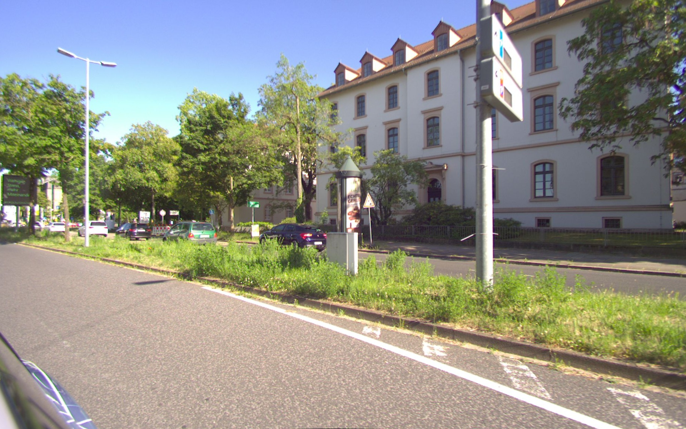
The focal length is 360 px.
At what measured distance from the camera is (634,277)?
10.3 m

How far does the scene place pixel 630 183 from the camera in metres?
24.0

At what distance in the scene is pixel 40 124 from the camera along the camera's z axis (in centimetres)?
2023

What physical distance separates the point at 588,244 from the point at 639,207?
6.07 meters

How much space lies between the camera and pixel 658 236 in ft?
53.9

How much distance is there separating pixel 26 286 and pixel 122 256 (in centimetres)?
388

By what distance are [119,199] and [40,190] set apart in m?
36.4

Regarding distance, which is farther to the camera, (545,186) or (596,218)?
(545,186)

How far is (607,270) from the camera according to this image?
468 inches

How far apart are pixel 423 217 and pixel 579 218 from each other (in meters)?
9.09

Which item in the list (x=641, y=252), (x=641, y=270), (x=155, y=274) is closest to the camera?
(x=155, y=274)

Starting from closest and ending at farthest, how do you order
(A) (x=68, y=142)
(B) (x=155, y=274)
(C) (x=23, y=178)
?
(B) (x=155, y=274) → (A) (x=68, y=142) → (C) (x=23, y=178)

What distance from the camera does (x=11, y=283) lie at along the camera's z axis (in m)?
8.87

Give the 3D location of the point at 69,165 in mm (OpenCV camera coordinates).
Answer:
(-15034, -2615, 19995)

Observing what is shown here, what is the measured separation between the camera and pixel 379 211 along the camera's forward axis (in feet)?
101

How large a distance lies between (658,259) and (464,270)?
8358mm

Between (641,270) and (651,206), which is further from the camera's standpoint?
(651,206)

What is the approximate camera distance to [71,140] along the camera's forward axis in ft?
69.4

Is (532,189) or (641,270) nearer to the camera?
(641,270)

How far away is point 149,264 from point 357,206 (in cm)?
1288

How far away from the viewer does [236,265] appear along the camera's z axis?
8911 mm

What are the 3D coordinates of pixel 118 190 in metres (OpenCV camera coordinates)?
(-33.11, -3.42, 53.85)

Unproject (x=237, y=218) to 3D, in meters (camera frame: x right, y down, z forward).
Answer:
(-12.99, 0.70, 46.36)
